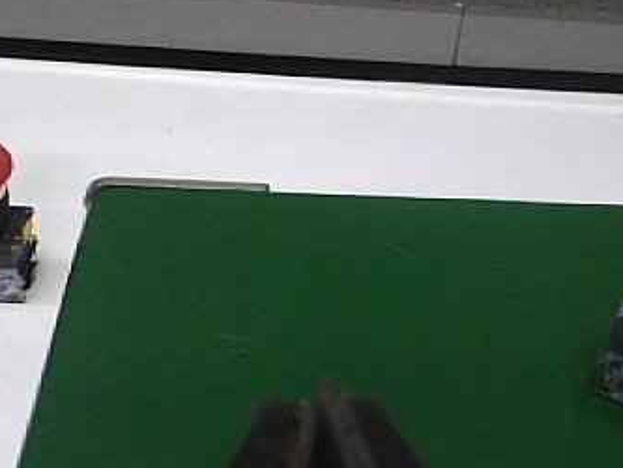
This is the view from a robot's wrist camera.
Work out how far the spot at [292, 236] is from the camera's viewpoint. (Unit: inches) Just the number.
15.1
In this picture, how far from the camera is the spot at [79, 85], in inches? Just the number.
22.3
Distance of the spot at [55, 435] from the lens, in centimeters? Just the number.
31.3
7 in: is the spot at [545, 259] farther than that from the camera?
Yes
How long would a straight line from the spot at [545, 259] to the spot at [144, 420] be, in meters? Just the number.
0.176
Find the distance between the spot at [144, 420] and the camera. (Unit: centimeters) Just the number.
31.9
